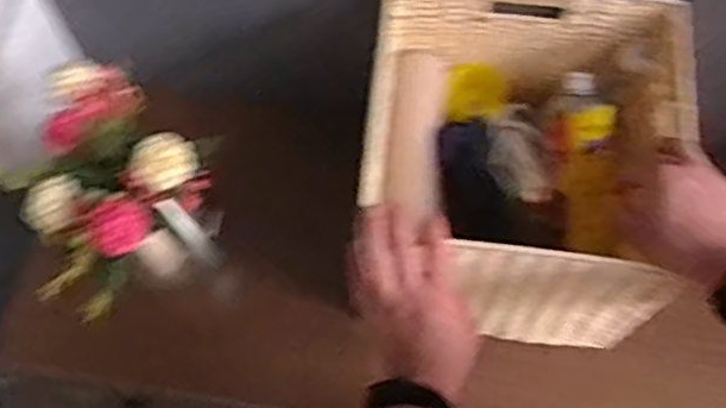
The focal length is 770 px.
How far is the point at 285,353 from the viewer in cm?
101.1

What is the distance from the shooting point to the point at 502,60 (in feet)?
2.867

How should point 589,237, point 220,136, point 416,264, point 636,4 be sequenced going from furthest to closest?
point 220,136 → point 589,237 → point 636,4 → point 416,264

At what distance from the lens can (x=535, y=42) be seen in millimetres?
843

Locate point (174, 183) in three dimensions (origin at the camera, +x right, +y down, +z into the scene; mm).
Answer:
(-167, -18, 678)

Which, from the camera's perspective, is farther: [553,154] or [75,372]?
[75,372]

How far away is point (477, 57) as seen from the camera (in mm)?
879

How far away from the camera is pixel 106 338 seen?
94.4cm

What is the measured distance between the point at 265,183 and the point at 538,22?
382mm

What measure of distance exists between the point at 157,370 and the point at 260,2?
0.468 metres

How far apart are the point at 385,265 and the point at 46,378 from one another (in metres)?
0.493

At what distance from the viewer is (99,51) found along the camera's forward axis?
919mm

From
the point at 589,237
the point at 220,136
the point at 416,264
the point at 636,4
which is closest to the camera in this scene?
the point at 416,264

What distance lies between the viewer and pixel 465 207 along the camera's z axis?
2.876 feet

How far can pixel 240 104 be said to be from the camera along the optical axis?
92.6 centimetres

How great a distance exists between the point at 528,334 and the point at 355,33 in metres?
0.400

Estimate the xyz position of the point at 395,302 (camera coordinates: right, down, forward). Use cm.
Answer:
(2.7, 8.5, 66.7)

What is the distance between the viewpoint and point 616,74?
0.835 metres

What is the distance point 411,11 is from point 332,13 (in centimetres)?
8.5

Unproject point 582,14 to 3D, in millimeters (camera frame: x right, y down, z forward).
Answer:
(227, -195, 801)

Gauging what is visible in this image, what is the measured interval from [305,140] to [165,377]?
345mm

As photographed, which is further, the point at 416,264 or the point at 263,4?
the point at 263,4

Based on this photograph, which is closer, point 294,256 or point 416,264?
point 416,264
